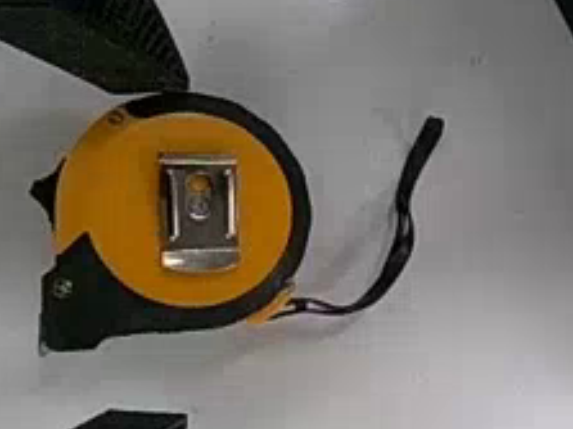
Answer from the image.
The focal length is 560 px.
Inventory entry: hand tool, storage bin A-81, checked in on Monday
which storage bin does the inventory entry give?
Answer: The entry gives storage bin A-81.
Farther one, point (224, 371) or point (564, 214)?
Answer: Point (564, 214) is further away.
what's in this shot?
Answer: A yellow-orange and black tape measure with a metal belt clip and a black wrist strap lies on a pale surface, with dark parts showing at the image edges.
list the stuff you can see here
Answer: A tape measure with a wrist strap, a pale surface, and some black parts at the edges.
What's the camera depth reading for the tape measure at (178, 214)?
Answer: Roughly 169 mm from the viewpoint.
